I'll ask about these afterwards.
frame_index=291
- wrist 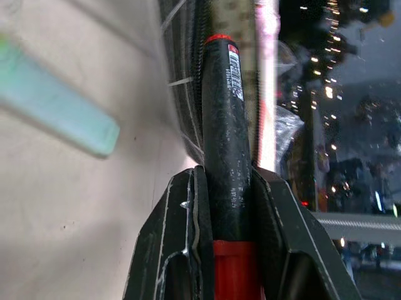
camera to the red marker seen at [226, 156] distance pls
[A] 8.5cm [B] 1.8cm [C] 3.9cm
[A]
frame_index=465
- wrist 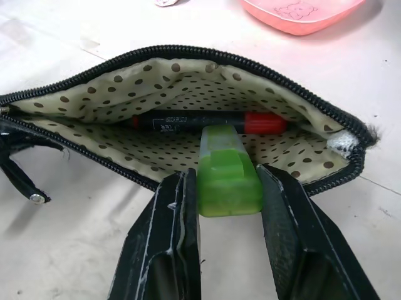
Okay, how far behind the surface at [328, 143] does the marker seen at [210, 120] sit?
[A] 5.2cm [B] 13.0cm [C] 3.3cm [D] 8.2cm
[A]
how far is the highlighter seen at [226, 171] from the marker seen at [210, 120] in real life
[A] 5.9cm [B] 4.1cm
[A]
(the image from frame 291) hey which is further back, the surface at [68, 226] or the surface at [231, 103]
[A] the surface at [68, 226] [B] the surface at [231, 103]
[A]
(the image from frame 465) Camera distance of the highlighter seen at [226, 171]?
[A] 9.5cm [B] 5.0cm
[A]
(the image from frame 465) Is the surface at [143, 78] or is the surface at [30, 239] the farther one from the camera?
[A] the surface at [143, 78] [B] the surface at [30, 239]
[B]
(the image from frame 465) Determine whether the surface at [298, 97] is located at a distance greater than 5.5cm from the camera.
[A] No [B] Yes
[B]
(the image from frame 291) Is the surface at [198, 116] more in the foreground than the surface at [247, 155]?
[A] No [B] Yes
[A]
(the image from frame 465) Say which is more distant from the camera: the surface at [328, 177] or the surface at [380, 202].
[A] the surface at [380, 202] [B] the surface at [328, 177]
[A]
